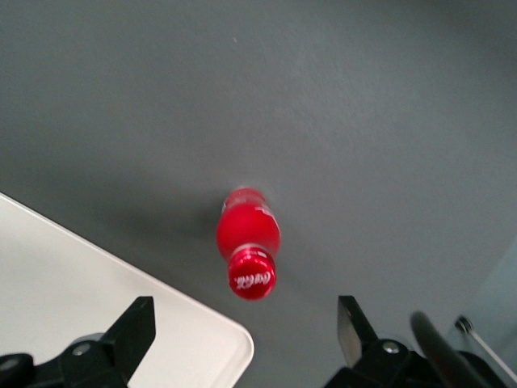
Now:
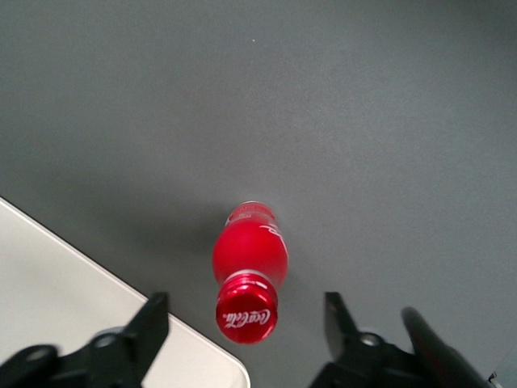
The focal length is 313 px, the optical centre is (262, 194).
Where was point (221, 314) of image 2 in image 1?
[233, 278]
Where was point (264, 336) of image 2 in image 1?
[266, 295]
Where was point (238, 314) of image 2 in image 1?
[246, 277]
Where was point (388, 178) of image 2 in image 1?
[362, 158]
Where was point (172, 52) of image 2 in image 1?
[160, 55]
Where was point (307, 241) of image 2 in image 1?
[294, 218]
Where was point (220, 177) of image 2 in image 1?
[213, 167]
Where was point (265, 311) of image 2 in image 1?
[266, 274]
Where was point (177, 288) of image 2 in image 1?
[182, 268]
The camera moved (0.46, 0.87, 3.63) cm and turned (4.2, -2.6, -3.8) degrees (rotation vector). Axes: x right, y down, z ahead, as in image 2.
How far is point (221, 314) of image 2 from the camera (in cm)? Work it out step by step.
Match in image 1: (233, 278)
Lens distortion: small
Without the rotation = (233, 278) rotated by (-4.2, 2.6, 3.8) degrees = (240, 301)
Disparity in x = 240 - 221 = 19 px
Pixels from centre = 240 - 262 = -22 px
Depth = (focal length × move right - pixels from centre × move ahead) / disparity = (313 × 0.46 - (-22) × 3.63) / 19 = (143.98 - (-79.86)) / 19 = 223.84 / 19 = 11.8 cm
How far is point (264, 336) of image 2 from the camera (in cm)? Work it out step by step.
Match in image 1: (266, 295)
Lens distortion: small
Without the rotation = (266, 295) rotated by (-4.2, 2.6, 3.8) degrees = (273, 322)
Disparity in y = 322 - 336 = -14 px
Pixels from centre = 322 - 194 = 128 px
Depth = (focal length × move down - pixels from centre × move ahead) / disparity = (313 × 0.87 - 128 × 3.63) / (-14) = (272.31 - 464.64) / (-14) = -192.33 / (-14) = 13.7 cm
